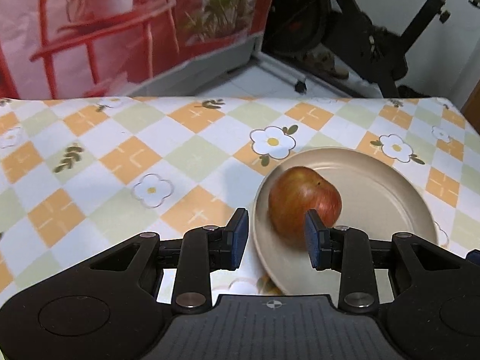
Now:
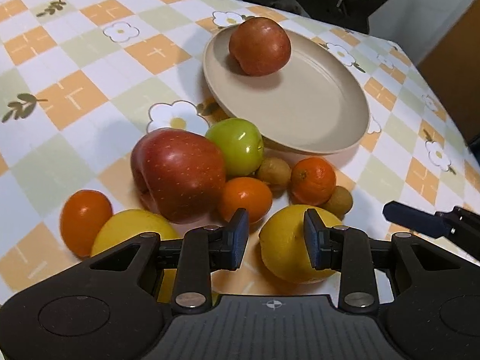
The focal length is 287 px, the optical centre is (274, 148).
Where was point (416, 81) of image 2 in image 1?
[474, 148]
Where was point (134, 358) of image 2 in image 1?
on the gripper
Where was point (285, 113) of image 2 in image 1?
hidden
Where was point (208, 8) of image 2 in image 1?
[244, 127]
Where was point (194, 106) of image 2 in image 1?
[254, 284]
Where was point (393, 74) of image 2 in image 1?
[452, 149]
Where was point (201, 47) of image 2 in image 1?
[247, 195]
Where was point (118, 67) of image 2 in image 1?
hidden
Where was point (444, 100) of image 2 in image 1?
out of view
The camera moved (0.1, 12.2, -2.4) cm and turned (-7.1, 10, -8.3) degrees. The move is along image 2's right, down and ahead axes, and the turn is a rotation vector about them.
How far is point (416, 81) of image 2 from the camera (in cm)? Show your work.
Match in image 1: (474, 148)
Lens distortion: too large to triangulate
Depth ~ 51.3 cm
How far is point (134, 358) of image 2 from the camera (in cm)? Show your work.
Match in image 1: it moves with the camera, so can't triangulate
Depth ~ 3.8 cm
